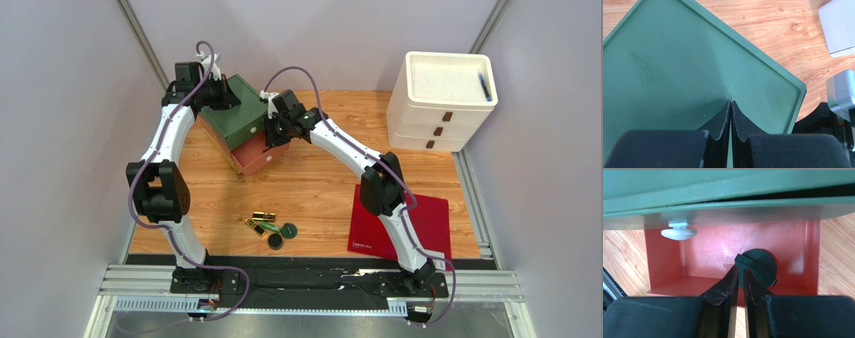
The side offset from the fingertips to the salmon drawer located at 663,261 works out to 113 mm left.
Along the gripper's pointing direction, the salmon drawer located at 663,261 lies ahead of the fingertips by 49 mm.
